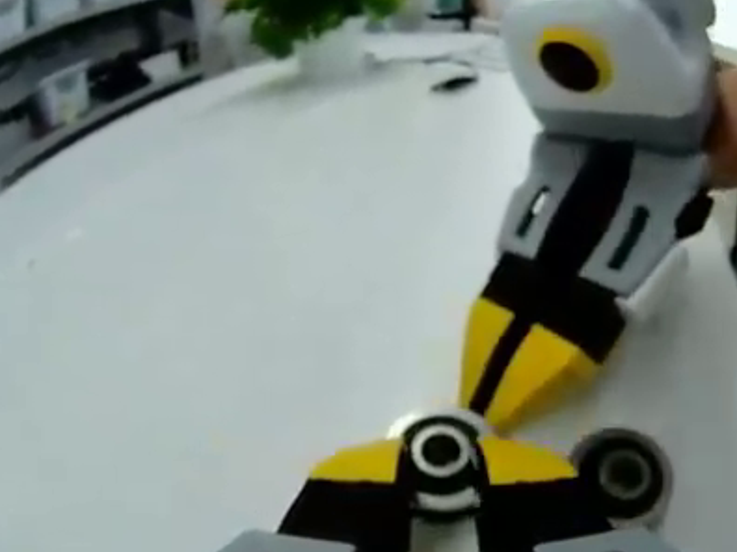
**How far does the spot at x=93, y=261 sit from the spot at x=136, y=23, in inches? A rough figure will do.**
Looks like 105 in.

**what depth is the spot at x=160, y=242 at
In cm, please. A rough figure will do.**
It's roughly 29 cm from the lens.

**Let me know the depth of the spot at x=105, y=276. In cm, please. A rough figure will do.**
The depth is 26 cm.

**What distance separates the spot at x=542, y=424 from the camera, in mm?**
About 139 mm.

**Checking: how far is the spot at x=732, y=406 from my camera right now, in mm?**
Close to 117 mm.

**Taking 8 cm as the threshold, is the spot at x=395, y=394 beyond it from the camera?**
Yes

